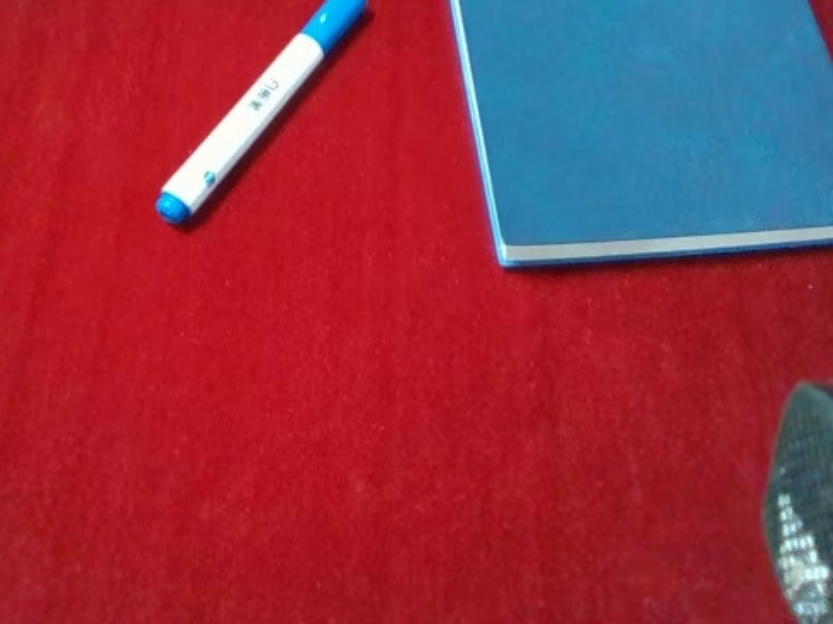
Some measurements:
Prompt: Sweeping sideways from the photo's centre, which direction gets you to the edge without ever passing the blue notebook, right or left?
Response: Left.

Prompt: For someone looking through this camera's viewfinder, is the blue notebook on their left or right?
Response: Right.

